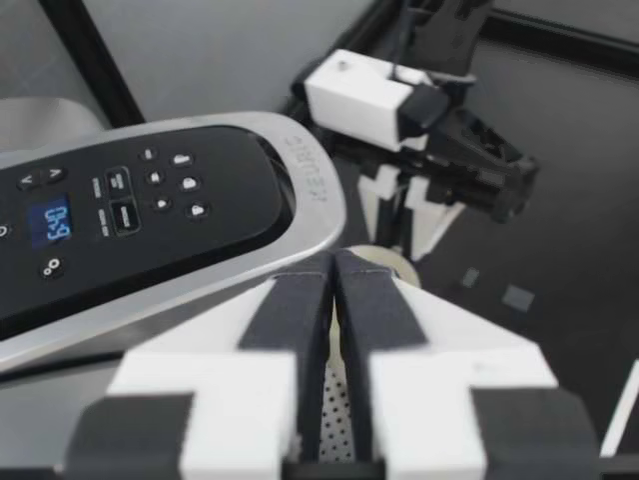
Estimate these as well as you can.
Which has the lower depth value, point (600, 151) or point (232, 278)? Answer in JSON.
=> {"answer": "point (232, 278)"}
Which one is closer to the lens, point (596, 45) or point (55, 239), in this image? Answer in JSON.
=> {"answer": "point (55, 239)"}
Point (1, 234) or point (622, 59): which one is nearer the camera? Answer in JSON.
=> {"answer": "point (1, 234)"}
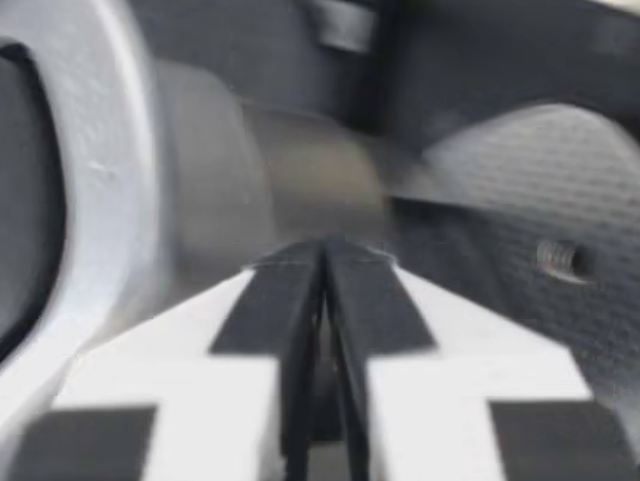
Which has the lower depth value, point (88, 300) or point (176, 325)? Answer in JSON.
=> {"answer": "point (176, 325)"}
Which one is closer to the lens, point (617, 91) or point (189, 78), in this image? Answer in JSON.
=> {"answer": "point (189, 78)"}
Point (526, 365) or point (454, 46): which one is nearer the camera? Answer in JSON.
=> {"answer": "point (526, 365)"}
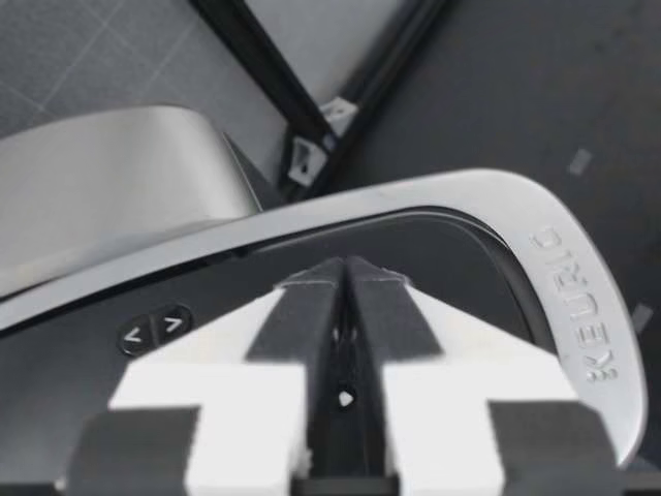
Which has the lower depth value, point (303, 18) or point (397, 327)? Answer in JSON.
=> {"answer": "point (397, 327)"}
Which one is closer to the lens, point (529, 316) or point (490, 159), in this image? Answer in JSON.
=> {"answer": "point (529, 316)"}
Point (199, 283) or point (238, 130): which one is nearer the camera? Answer in JSON.
=> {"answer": "point (199, 283)"}
